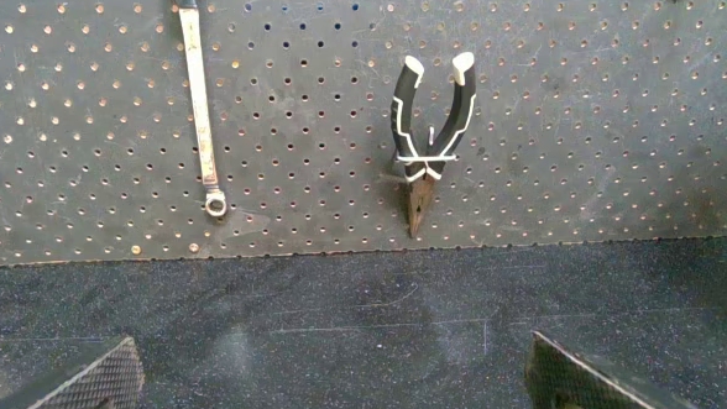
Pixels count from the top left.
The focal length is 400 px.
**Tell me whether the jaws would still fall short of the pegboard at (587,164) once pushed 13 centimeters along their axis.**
Yes

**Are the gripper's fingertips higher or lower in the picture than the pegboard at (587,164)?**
Lower

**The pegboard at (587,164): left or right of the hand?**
right

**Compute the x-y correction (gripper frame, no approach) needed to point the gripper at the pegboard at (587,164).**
21.9 centimeters right / 4.8 centimeters down

